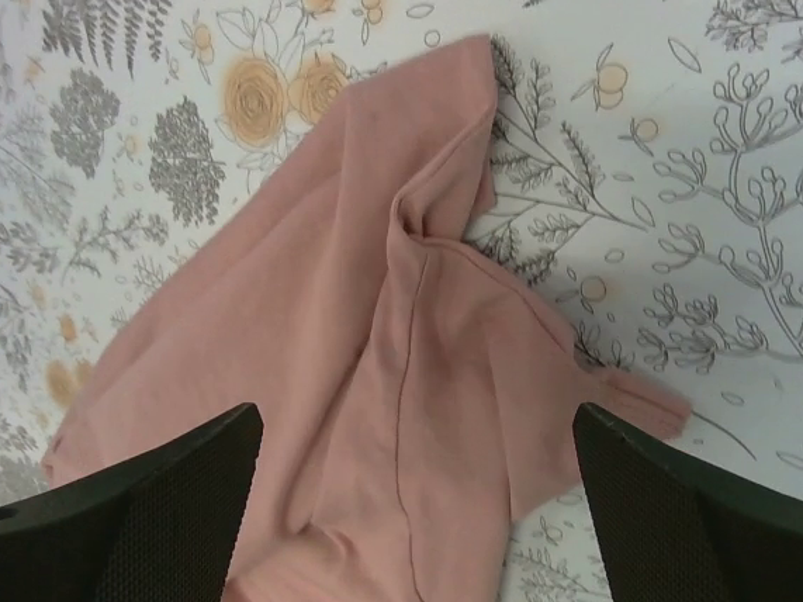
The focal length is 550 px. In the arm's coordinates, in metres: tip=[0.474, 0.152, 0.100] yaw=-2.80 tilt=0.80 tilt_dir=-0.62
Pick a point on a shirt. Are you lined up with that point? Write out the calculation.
Shirt: at (393, 393)
Where the gripper would land if it went straight down: (509, 358)
Gap right in the picture ≈ -0.045 m
Gap up in the picture ≈ -0.019 m
Picture right, in the arm's axes = (cos(yaw), sin(yaw)) = (cos(-2.80), sin(-2.80)) = (-0.942, -0.335)
Picture up, in the arm's axes = (-sin(yaw), cos(yaw)) = (0.335, -0.942)
Move = gap right · picture right + gap up · picture up = -0.045 · (-0.942, -0.335) + (-0.019) · (0.335, -0.942) = (0.036, 0.033) m
New position = tip + move = (0.474, 0.152) + (0.036, 0.033) = (0.510, 0.185) m
Length of the move = √(0.036² + 0.033²) = 0.049 m
Lined up (within 0.02 m)? 0.049 ≥ 0.02, so no
